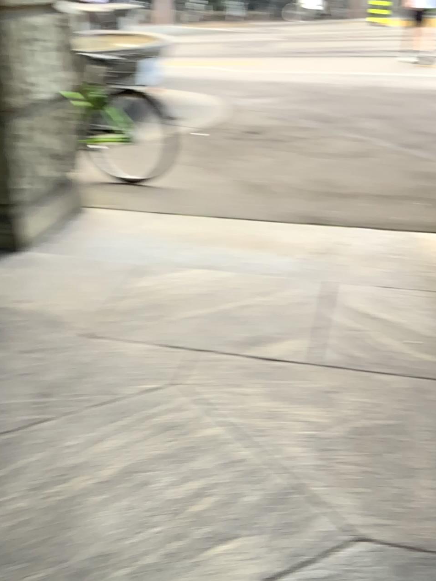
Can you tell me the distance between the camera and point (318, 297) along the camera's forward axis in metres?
3.62

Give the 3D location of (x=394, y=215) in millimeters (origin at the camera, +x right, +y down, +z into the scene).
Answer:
(1145, -490, 4880)

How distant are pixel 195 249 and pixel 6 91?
4.42 feet

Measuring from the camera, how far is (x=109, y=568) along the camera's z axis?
1908 millimetres

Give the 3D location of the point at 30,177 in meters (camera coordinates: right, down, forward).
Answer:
(-1.07, -0.64, 4.14)

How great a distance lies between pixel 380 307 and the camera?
11.6ft

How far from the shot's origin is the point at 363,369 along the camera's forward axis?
295cm

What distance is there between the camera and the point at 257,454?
94.5 inches

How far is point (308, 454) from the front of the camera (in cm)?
241

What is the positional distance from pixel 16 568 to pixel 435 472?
1.30m

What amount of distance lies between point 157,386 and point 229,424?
0.37 metres

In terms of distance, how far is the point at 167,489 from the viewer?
7.30ft

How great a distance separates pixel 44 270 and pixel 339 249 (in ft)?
5.54

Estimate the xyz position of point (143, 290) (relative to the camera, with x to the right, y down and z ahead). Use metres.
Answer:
(-0.37, 0.00, 3.65)

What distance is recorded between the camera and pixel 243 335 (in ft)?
10.5

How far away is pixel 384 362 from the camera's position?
3.01 meters
